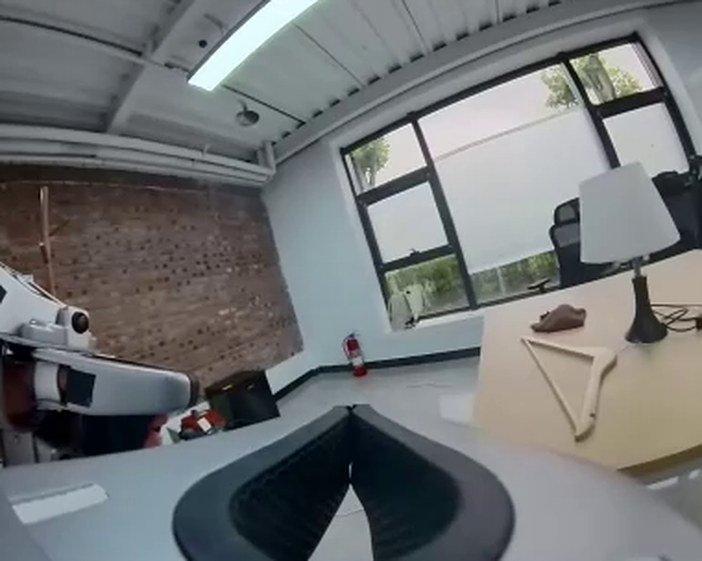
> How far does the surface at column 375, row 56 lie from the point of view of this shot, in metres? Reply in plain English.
The range from the camera to the surface at column 375, row 56 is 2.051 metres.
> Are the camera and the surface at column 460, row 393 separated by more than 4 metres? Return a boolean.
false
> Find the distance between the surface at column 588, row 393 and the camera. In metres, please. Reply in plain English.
From the lens, the surface at column 588, row 393 is about 0.355 metres away.
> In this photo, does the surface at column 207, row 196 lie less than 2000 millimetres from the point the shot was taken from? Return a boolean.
false
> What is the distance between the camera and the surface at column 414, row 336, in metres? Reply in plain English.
Looking through the camera, the surface at column 414, row 336 is about 2.800 metres away.
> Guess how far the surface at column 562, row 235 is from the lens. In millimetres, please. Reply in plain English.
Seen from the camera, the surface at column 562, row 235 lies at a depth of 1826 millimetres.
